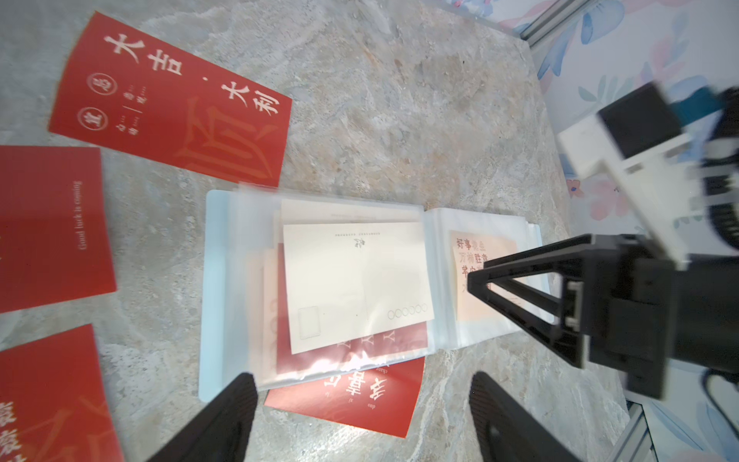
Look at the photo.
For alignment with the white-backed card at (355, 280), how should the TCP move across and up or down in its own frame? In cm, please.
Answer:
Left by 0.7 centimetres, down by 4.8 centimetres.
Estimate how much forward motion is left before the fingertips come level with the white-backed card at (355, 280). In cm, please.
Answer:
Around 12.3 centimetres.
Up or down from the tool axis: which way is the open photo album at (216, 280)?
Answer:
Down.
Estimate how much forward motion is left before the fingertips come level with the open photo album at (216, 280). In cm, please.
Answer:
Around 9.7 centimetres.
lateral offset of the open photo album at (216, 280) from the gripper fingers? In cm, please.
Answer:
Left by 11.1 centimetres.
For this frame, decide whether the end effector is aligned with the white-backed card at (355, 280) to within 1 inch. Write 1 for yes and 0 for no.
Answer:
0
